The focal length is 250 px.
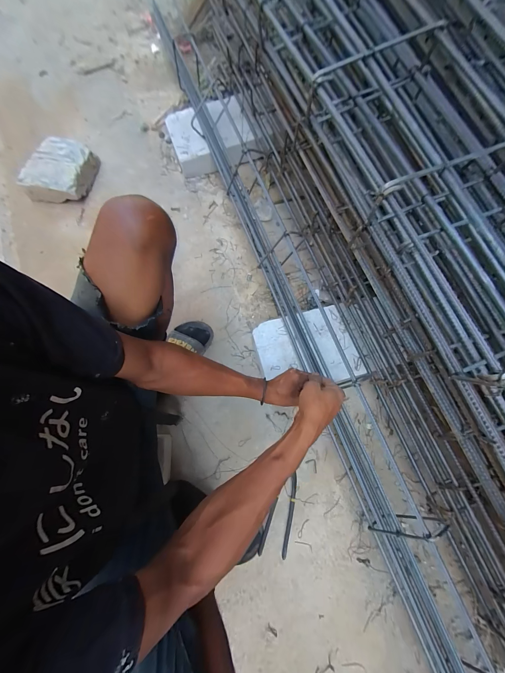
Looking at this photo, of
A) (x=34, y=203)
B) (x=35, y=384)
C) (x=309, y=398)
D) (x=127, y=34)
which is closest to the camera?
(x=35, y=384)

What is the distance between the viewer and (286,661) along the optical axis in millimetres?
545

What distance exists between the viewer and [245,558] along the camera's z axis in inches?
22.88

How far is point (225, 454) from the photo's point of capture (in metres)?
0.649

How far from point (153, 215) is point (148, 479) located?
41.0 cm

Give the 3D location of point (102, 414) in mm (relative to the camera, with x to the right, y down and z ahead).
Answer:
(-208, 109, 353)

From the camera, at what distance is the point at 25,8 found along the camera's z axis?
1.020 meters

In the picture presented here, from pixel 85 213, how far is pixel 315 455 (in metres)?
0.996

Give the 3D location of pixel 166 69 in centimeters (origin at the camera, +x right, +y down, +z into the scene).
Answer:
(-34.6, -106.9, 102.0)

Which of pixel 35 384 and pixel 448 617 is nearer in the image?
pixel 35 384

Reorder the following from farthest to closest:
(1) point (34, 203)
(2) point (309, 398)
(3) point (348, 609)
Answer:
(1) point (34, 203), (3) point (348, 609), (2) point (309, 398)

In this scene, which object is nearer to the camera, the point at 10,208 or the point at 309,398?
the point at 309,398

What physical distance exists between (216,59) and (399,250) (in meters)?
1.154

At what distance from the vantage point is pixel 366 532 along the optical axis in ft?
2.020

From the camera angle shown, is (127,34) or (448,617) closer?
(448,617)

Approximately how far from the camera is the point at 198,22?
95.4 centimetres

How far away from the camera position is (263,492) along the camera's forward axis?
340mm

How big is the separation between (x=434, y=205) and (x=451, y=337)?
0.597ft

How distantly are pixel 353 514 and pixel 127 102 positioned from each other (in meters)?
1.525

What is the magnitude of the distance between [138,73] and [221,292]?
96.8cm

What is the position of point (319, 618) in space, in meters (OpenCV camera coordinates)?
(0.149, 0.631, 0.568)

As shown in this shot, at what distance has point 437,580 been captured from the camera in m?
0.596

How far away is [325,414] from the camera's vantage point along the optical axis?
1.299 feet
